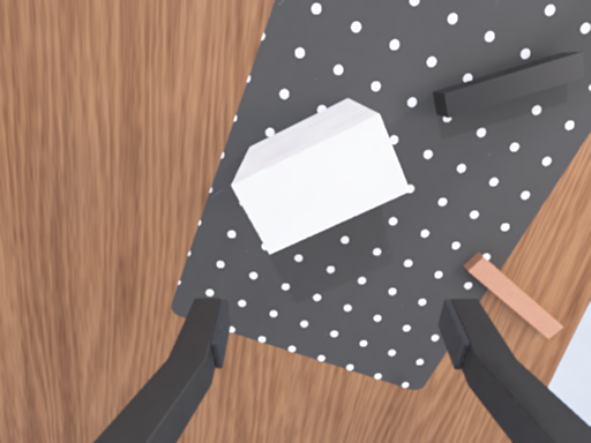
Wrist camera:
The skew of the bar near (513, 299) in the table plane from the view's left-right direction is 40°.
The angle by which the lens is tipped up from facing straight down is 21°.
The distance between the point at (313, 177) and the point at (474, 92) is 154 mm.
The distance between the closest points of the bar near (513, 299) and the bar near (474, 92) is 130 mm.
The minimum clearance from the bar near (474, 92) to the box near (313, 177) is 58 mm.
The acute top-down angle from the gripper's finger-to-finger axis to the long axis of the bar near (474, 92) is 16°.
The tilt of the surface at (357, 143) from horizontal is 0°.
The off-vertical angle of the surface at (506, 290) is 90°.
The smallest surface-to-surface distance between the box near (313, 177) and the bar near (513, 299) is 138 mm.
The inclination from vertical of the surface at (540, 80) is 90°.
